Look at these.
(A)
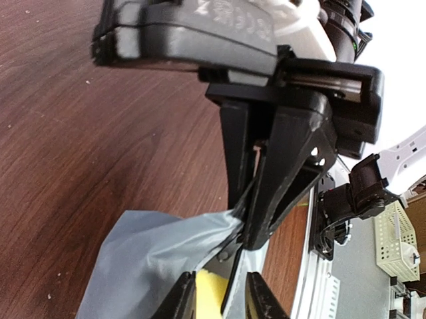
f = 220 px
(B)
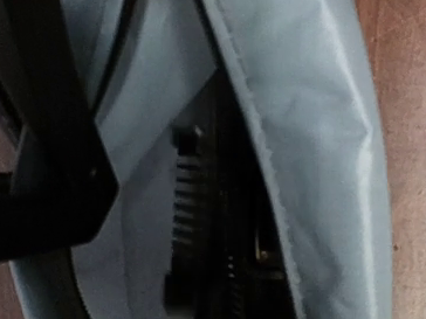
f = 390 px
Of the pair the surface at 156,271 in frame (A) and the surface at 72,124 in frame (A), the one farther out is the surface at 72,124 in frame (A).
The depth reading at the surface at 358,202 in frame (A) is 30.4 cm.
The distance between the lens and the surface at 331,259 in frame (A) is 34.4 cm.
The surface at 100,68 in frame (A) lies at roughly 24.1 cm from the camera.
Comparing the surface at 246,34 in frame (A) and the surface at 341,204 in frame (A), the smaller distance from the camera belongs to the surface at 246,34 in frame (A).
